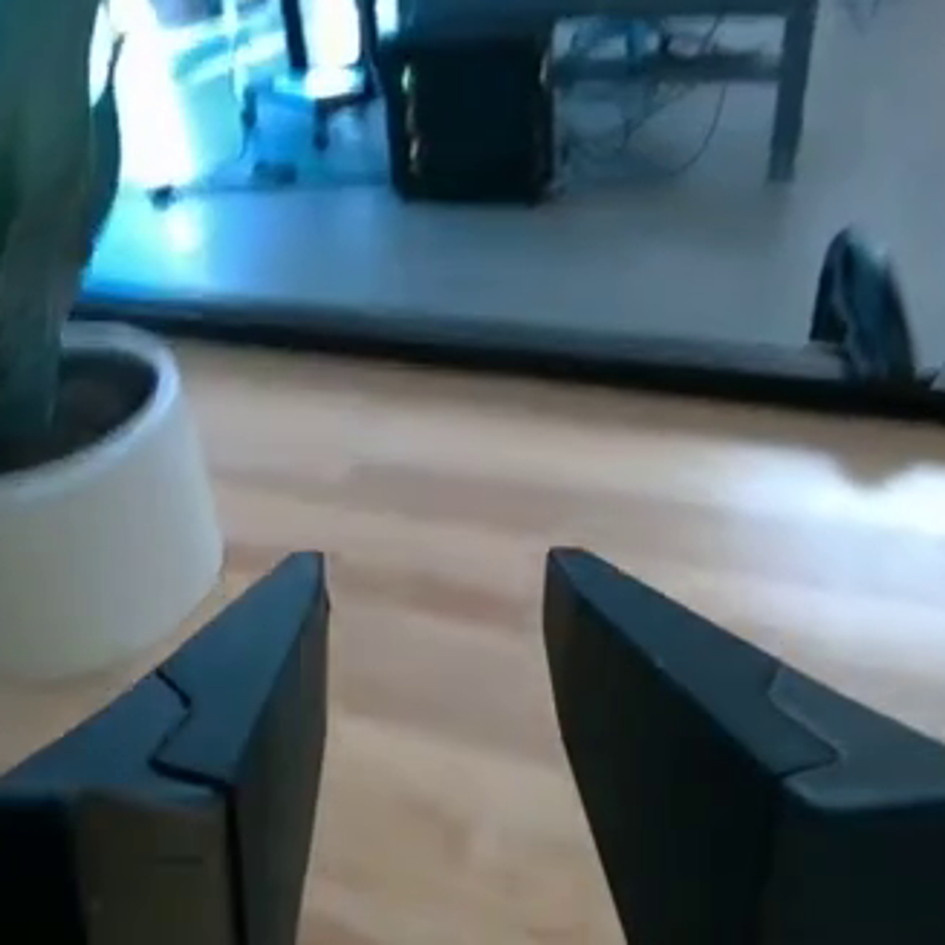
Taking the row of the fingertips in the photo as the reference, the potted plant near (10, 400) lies above it.
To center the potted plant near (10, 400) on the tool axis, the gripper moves 111 millimeters to the left and 32 millimeters down.
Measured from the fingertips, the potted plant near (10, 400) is 197 millimeters away.
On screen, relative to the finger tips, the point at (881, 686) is lower.
